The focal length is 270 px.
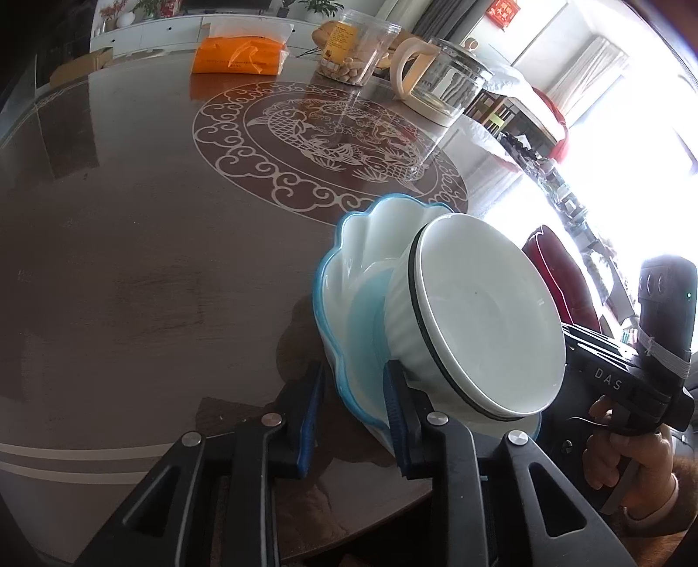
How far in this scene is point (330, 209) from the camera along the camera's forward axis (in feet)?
0.676

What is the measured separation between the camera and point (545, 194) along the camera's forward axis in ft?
2.324

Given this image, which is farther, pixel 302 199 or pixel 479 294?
pixel 302 199

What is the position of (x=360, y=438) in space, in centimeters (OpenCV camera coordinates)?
(0.4, 7.8, 13.8)

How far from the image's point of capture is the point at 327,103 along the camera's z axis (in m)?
0.305

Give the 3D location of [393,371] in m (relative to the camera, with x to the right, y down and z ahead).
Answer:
(0.016, 0.028, 0.103)

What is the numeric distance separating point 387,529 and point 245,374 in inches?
4.98

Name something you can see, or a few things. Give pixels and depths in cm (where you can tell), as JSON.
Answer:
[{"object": "dark round table", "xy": [131, 262], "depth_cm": 12.3}, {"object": "red flower-shaped dish", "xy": [554, 271]}, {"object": "orange tissue pack", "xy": [240, 55]}, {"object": "glass kettle", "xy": [441, 83]}]

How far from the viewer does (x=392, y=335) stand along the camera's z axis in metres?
0.114

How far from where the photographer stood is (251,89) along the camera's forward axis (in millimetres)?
259

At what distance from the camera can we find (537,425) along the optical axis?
0.122 m

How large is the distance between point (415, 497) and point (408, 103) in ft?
1.995

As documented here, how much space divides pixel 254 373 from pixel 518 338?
15.5 centimetres

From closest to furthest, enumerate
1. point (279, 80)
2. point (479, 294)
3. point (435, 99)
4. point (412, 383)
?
point (412, 383), point (479, 294), point (279, 80), point (435, 99)

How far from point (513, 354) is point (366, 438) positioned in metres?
0.100

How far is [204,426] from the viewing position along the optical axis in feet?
0.355

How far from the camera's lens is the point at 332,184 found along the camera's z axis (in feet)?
0.726

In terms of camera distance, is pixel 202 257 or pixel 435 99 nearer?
pixel 202 257
